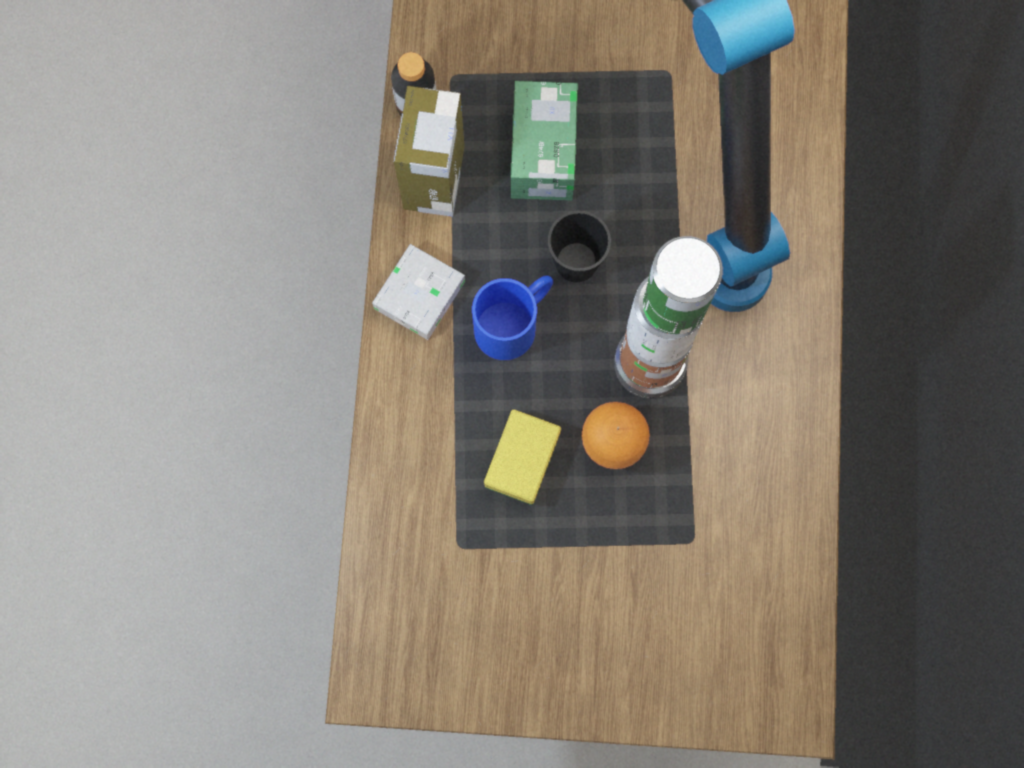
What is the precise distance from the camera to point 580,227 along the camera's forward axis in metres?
1.782

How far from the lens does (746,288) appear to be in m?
1.776

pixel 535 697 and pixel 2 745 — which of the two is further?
pixel 2 745

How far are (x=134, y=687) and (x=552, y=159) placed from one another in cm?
111.1

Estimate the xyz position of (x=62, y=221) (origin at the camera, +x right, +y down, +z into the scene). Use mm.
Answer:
(-746, -270, 2499)

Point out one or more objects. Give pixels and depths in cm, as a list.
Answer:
- sponge (522, 457): 173.4 cm
- mug (507, 316): 180.0 cm

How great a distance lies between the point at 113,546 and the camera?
2374 mm

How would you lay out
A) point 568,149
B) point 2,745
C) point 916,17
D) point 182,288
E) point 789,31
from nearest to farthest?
point 789,31 < point 568,149 < point 916,17 < point 2,745 < point 182,288

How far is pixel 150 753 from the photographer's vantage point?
230.1 centimetres

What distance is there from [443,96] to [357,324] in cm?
81.0

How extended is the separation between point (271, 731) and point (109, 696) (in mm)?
257

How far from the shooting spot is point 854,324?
2.259m

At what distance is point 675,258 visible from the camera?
1.426m

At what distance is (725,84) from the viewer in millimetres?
1446

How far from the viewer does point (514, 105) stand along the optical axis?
1.791 meters

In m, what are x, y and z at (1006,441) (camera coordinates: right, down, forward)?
(0.492, 0.057, 1.499)

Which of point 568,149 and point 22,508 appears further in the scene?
point 22,508

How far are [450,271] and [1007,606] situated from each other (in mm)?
732
